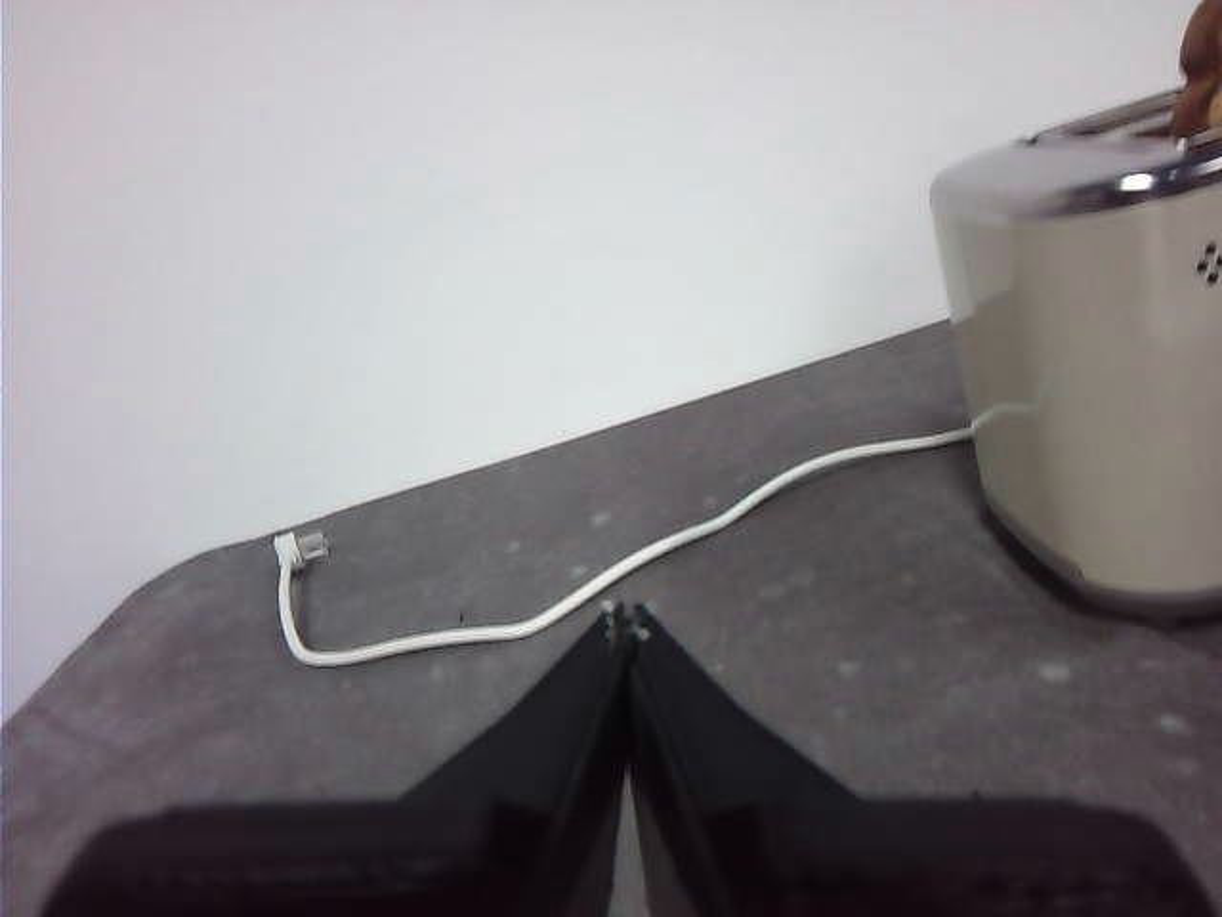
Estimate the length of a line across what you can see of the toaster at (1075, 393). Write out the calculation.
True span ≈ 20.3 cm
Opposite edges: (1075, 121), (1075, 587)
Apparent span = 587 - 121 = 466 px
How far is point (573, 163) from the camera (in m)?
0.683
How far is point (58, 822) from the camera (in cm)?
44.9
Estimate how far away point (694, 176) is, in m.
0.699
